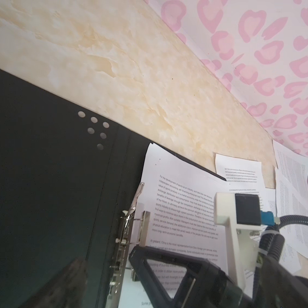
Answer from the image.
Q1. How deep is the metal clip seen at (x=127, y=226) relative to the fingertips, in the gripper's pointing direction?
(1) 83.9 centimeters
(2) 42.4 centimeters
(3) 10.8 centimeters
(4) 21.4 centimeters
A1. 3

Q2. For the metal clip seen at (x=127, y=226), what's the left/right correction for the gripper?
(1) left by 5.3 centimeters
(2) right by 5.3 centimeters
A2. 1

